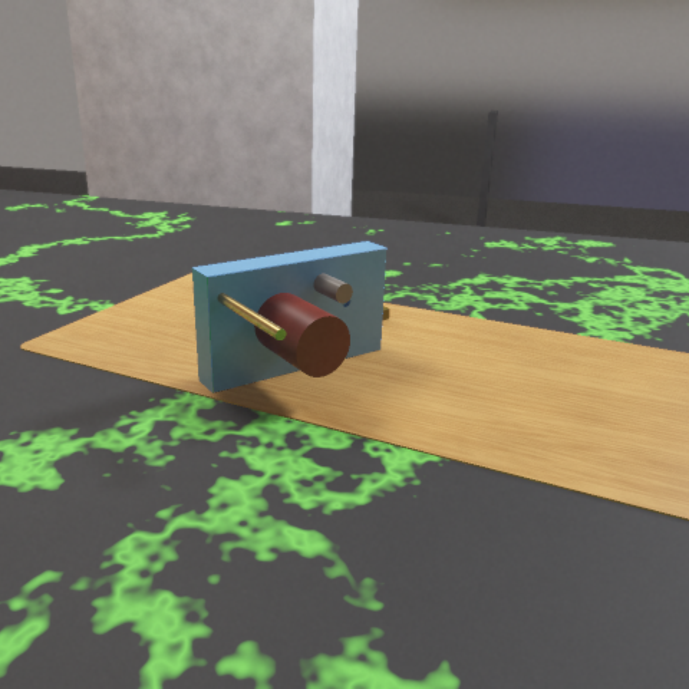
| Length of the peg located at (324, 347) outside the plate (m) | 0.047 |
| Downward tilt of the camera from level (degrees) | 23 |
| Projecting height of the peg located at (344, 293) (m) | 0.024 |
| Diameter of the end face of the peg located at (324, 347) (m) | 0.035 |
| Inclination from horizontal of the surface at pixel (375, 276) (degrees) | 90 |
